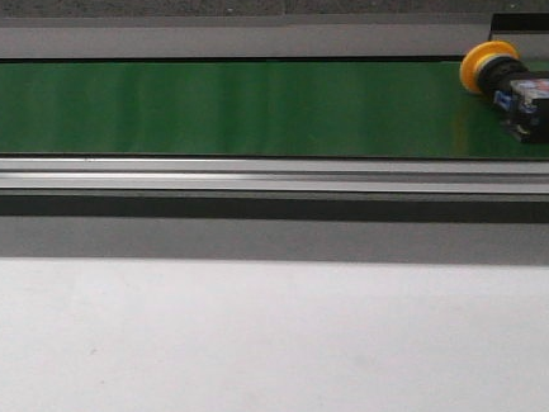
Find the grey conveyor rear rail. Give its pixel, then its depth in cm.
(506, 36), 67.1 cm
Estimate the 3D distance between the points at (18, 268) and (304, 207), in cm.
19.1
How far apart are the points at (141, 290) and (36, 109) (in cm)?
14.1
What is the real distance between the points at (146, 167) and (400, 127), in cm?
15.7
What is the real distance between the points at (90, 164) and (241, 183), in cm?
8.9
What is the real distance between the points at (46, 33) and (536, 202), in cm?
49.8
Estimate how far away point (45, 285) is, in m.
0.36
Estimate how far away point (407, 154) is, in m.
0.35
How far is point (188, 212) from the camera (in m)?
0.42
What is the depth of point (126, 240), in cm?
39.6
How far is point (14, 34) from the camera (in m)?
0.69
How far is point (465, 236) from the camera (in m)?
0.39
